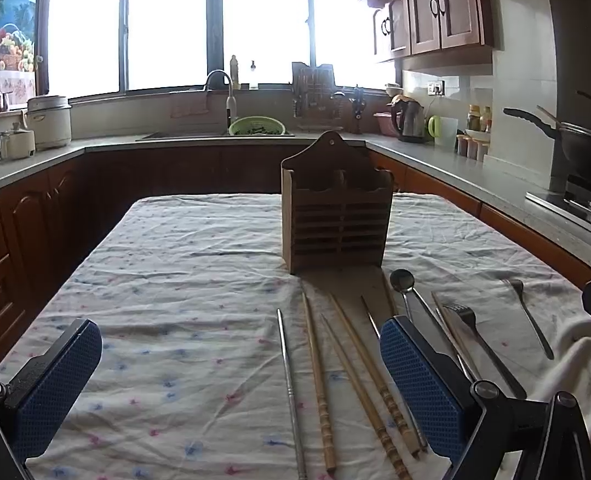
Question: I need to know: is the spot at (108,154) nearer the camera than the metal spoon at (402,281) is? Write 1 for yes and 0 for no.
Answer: 0

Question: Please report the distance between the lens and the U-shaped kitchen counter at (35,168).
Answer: 1001 mm

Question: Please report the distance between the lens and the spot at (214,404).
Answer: 244 mm

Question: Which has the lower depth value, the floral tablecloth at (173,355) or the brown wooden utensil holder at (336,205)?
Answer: The floral tablecloth

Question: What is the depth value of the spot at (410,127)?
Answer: 1667 mm

